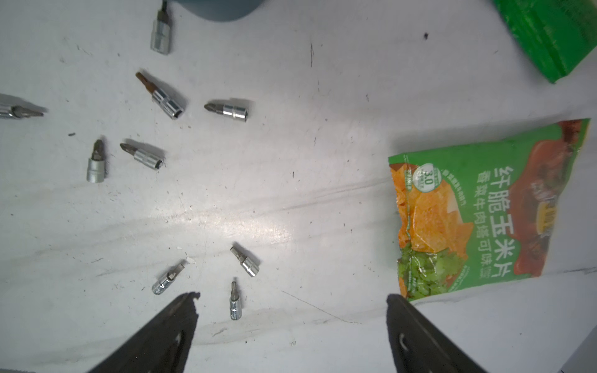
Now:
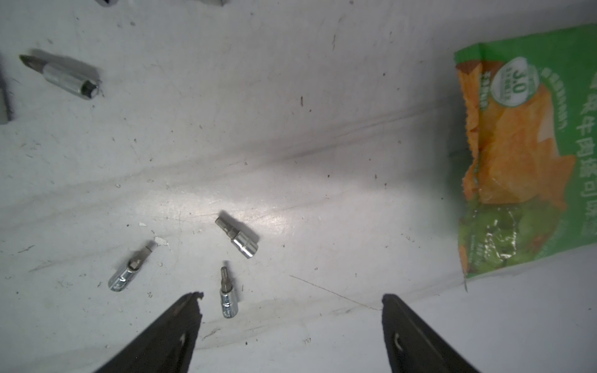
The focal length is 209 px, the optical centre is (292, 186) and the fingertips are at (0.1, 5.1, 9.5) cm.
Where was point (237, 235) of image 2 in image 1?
[245, 260]
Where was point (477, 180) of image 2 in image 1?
[409, 234]
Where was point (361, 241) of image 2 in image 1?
[334, 268]
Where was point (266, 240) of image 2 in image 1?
[265, 264]
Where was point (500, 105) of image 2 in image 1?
[418, 190]
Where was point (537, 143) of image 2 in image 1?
[447, 213]
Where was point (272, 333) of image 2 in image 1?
[266, 335]
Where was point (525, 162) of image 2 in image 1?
[438, 225]
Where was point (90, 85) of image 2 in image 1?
[160, 162]
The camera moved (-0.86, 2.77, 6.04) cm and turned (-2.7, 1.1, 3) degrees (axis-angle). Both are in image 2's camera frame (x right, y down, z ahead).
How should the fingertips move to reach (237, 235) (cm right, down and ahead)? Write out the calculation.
Match in image 1: (245, 260)
Lens distortion: small, but non-square pixels can throw off triangulation
Estimated depth ≈ 13.8 cm
Right of the camera ≈ -3.6 cm
Down from the camera ≈ 3.0 cm
Offset = (right, down, depth) - fingertips = (-3.6, 3.0, 13.8) - (0.1, 5.1, 9.5) = (-3.7, -2.1, 4.3) cm
Would the fingertips close on that exact spot? no
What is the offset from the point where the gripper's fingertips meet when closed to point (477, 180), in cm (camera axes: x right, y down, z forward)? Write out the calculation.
Match in image 1: (409, 234)
Lens distortion: small
Corrected for the turn = (409, 234) rotated by (2.7, -1.1, -3) degrees = (405, 217)
Parallax in x = 405 - 477 = -72 px
Pixels from centre = 405 - 292 = 113 px
Depth = (focal length · move right - pixels from centre · move ahead) / parallax = (209 · (-0.86) - 113 · 6.04) / (-72) = (-179.74 - 682.52) / (-72) = -862.26 / (-72) = 12.0 cm
Right of the camera = (x - centre x) · depth / focal length = (477 - 292) · 12.0 / 209 = 10.6 cm
Down from the camera = (y - centre y) · depth / focal length = (180 - 186) · 12.0 / 209 = -0.3 cm
Offset = (right, down, depth) - fingertips = (10.6, -0.3, 12.0) - (0.1, 5.1, 9.5) = (10.5, -5.4, 2.5) cm
Would the fingertips close on that exact spot? no
